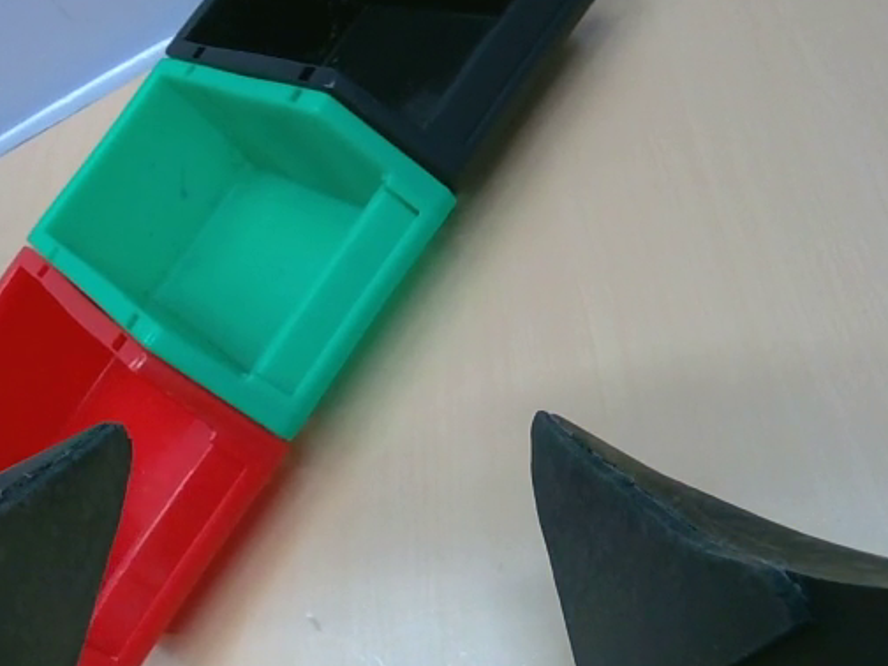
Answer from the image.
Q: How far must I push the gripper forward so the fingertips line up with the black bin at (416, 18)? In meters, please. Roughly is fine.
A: Approximately 0.31 m.
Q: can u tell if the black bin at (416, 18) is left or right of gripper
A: Right.
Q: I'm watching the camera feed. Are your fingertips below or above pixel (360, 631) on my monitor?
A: Above.
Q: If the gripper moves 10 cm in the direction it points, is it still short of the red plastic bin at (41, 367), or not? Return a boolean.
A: True
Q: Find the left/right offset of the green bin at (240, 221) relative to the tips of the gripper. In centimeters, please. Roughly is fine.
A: 6 cm to the left.
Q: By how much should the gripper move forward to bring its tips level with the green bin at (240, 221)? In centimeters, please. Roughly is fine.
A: Approximately 23 cm.
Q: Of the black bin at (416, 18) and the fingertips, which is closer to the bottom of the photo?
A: The fingertips.
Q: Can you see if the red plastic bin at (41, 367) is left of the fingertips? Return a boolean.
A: True
